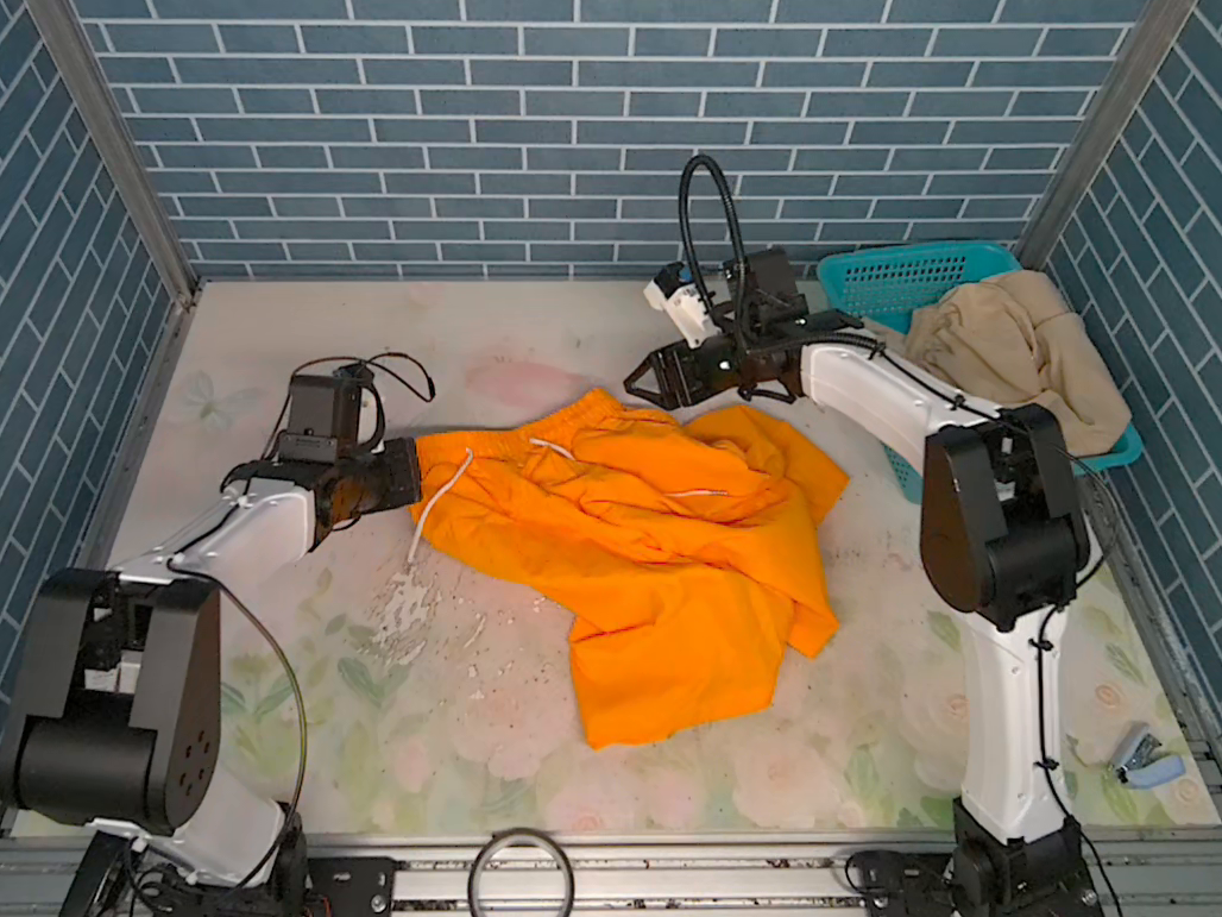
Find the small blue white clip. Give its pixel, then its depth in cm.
(1146, 765), 81.0 cm
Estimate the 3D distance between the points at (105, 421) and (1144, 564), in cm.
126.0
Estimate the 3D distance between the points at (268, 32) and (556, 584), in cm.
69.5
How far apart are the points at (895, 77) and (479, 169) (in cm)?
52.0
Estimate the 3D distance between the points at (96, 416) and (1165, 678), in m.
1.233
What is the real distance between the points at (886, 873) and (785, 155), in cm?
79.5
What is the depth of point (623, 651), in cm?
88.7
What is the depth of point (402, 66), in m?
1.030
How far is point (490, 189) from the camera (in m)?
1.168
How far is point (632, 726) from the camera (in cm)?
85.2
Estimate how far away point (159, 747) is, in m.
0.451
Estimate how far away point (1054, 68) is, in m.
1.032
